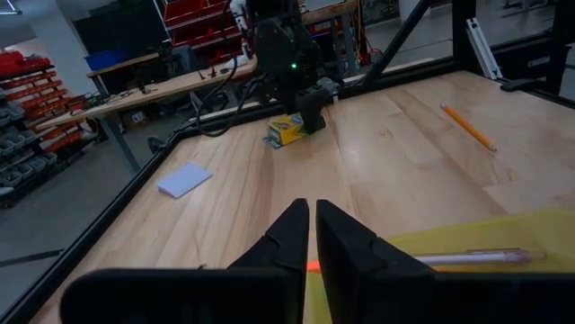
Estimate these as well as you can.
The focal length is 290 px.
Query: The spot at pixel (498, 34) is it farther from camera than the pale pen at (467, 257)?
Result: yes
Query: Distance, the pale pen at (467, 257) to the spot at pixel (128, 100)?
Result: approximately 280.3 cm
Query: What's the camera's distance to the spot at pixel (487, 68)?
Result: approximately 59.6 cm
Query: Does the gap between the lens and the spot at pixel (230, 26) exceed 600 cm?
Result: no
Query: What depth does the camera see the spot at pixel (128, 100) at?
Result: approximately 249.7 cm
